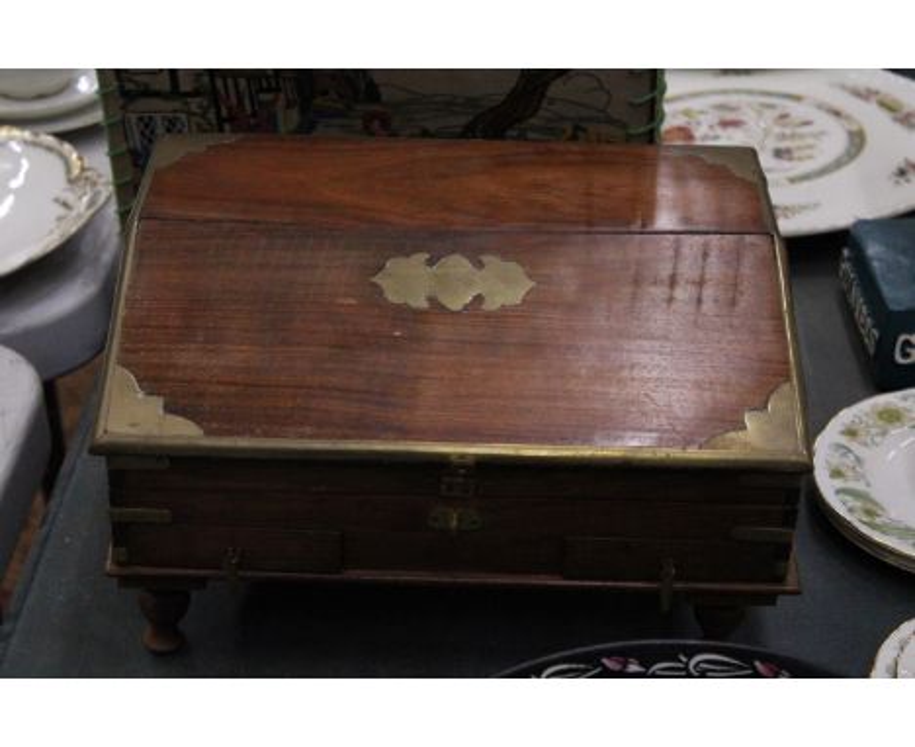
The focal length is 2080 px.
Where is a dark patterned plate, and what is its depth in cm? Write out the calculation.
Pixel: (665, 661)
Opposite edges: (501, 673), (829, 673)
Apparent span = 829 - 501 = 328 px
Physical span ≈ 16.1 cm
Distance = focal length · physical span / apparent span = 2080 · 16.1 / 328 = 102.1 cm
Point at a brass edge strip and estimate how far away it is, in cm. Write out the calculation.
Pixel: (444, 452)
Opposite edges: (92, 446), (808, 464)
Apparent span = √((808 - 92)² + (464 - 446)²) = 716 px
Physical span ≈ 38.9 cm
Distance = focal length · physical span / apparent span = 2080 · 38.9 / 716 = 113.0 cm
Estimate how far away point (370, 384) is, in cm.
115.8
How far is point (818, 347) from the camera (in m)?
1.473
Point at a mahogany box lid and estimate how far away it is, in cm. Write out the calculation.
Pixel: (452, 306)
Opposite edges: (118, 300), (786, 311)
Apparent span = √((786 - 118)² + (311 - 300)²) = 668 px
Physical span ≈ 38.7 cm
Distance = focal length · physical span / apparent span = 2080 · 38.7 / 668 = 120.5 cm
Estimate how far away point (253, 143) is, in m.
1.341
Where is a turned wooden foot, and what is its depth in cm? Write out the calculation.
Pixel: (163, 618)
Opposite edges: (161, 652), (165, 589)
Apparent span = √((165 - 161)² + (652 - 589)²) = 63 px
Physical span ≈ 3.7 cm
Distance = focal length · physical span / apparent span = 2080 · 3.7 / 63 = 122.2 cm
